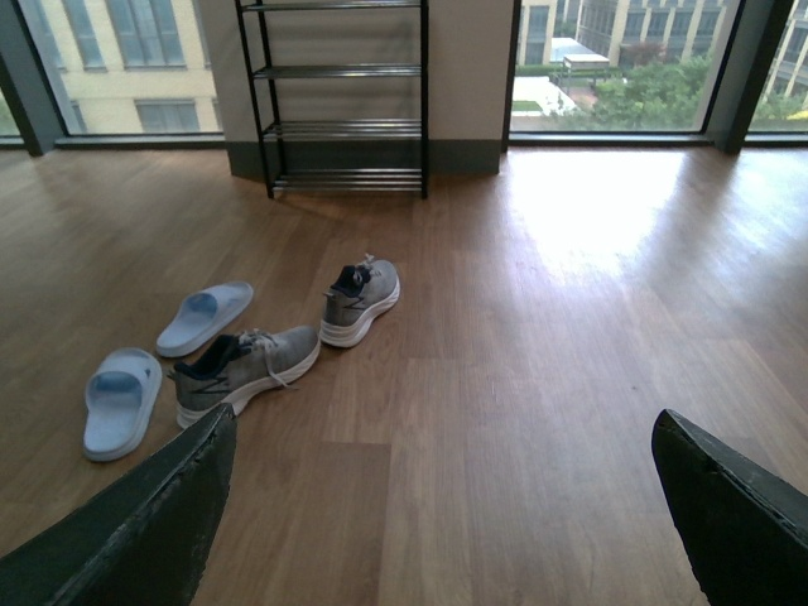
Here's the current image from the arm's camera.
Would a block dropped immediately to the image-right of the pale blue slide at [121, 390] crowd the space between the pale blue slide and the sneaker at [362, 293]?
Yes
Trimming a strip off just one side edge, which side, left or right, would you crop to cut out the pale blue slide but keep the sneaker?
Left
